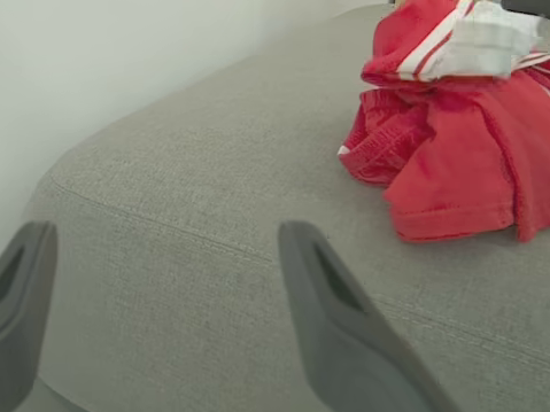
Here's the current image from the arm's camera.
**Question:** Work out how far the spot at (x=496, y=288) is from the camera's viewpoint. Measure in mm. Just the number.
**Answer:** 352

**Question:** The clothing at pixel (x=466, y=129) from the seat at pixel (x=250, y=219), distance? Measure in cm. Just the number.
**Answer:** 14.8

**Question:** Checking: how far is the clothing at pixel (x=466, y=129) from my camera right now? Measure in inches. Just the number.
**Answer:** 14.3

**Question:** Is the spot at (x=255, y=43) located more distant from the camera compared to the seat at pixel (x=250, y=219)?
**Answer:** Yes.

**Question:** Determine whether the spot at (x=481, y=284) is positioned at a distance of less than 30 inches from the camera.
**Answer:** Yes.

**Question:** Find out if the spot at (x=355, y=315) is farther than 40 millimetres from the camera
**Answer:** Yes.

